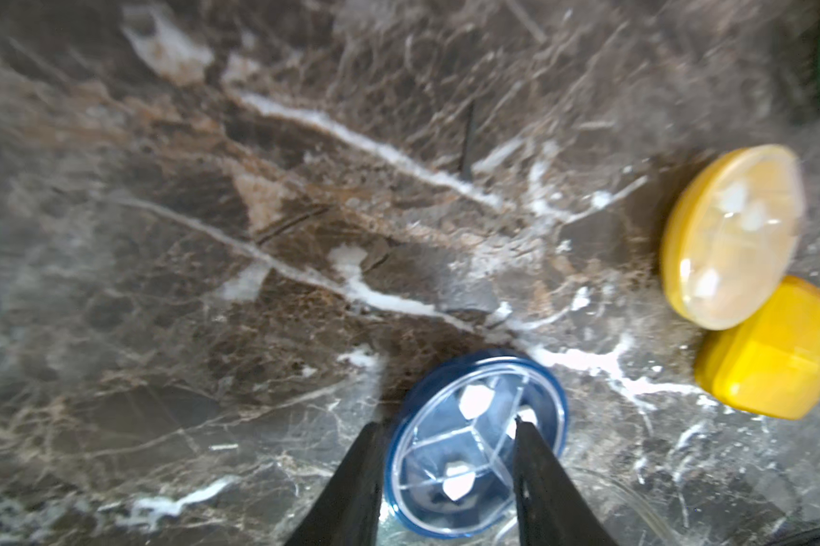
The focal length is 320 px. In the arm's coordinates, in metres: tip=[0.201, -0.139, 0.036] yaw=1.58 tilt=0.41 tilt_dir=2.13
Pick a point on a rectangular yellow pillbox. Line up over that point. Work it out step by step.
Rectangular yellow pillbox: pixel (767, 364)
Spot straight below the gripper: (430, 404)
Gap right in the image ≈ 0.177 m
Gap up in the image ≈ -0.019 m, ignoring height (the point only appears above the landing spot because of the viewpoint)
Image right, in the arm's axes = (cos(yaw), sin(yaw)) = (cos(1.58), sin(1.58)) = (-0.009, 1.000)
Image up, in the arm's axes = (-sin(yaw), cos(yaw)) = (-1.000, -0.009)
Move = gap right × image right + gap up × image up = 0.177 × (-0.009, 1.000) + (-0.019) × (-1.000, -0.009) = (0.017, 0.177) m
New position = tip + move = (0.201, -0.139) + (0.017, 0.177) = (0.218, 0.038) m
Distance to move = √(0.017² + 0.177²) = 0.178 m
Lined up before moving (within 0.02 m)? 0.178 ≥ 0.02, so no
